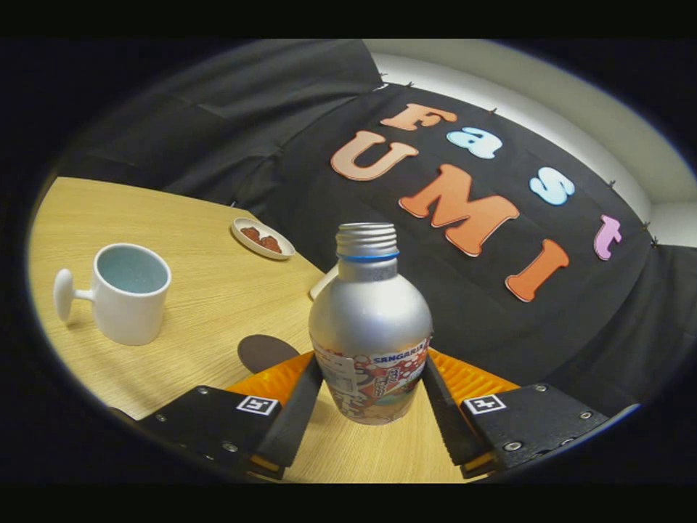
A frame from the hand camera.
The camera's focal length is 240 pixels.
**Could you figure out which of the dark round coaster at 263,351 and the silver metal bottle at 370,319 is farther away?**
The dark round coaster.

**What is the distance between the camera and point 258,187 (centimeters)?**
88.8 cm.

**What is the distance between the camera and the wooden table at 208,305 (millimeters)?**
282 mm.

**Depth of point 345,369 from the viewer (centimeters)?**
10.5 cm.

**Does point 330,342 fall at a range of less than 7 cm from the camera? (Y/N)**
N.

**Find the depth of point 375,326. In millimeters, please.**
98 mm.

